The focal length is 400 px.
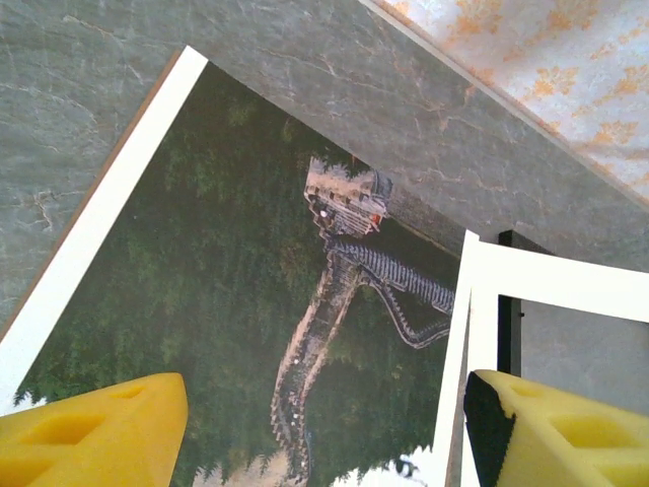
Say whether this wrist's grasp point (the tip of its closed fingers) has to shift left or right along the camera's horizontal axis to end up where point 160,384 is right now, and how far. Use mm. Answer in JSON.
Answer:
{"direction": "left", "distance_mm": 35}

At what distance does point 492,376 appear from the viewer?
0.276 ft

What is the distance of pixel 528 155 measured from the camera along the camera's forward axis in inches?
19.13

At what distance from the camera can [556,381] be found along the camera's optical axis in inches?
15.79

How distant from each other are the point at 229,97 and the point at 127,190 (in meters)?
0.101

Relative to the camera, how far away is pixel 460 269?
1.197 feet

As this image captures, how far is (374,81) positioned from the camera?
0.370 m

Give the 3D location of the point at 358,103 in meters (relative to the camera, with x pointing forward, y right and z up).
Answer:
(0.351, 0.034, 0.124)

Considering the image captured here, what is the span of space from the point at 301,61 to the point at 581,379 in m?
0.431

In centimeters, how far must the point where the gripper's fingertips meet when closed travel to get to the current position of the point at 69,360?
16.3

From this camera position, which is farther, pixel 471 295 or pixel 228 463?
pixel 471 295

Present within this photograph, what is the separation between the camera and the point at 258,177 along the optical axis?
0.278m

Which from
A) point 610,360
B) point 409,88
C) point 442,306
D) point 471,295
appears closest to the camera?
point 442,306

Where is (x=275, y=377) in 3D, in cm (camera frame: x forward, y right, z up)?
(24.8, -2.8, -8.3)

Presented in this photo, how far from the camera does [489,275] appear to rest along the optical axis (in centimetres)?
37.3

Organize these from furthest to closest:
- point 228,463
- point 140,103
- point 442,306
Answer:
point 442,306 > point 140,103 > point 228,463

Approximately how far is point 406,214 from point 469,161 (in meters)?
0.125

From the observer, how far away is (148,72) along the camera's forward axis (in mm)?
257

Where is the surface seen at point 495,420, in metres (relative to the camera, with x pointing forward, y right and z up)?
(0.077, 0.034, -0.034)

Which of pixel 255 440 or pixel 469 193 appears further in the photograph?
pixel 469 193

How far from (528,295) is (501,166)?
15.7 centimetres

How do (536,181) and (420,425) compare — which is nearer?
(420,425)

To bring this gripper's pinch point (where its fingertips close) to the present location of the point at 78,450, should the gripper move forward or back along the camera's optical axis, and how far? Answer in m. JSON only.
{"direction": "back", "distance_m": 0.034}

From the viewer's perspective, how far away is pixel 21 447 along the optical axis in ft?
0.203

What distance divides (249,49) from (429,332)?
0.867 feet

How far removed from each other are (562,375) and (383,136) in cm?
30.7

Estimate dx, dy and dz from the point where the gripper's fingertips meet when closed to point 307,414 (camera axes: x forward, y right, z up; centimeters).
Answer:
(16.0, -0.9, -7.4)
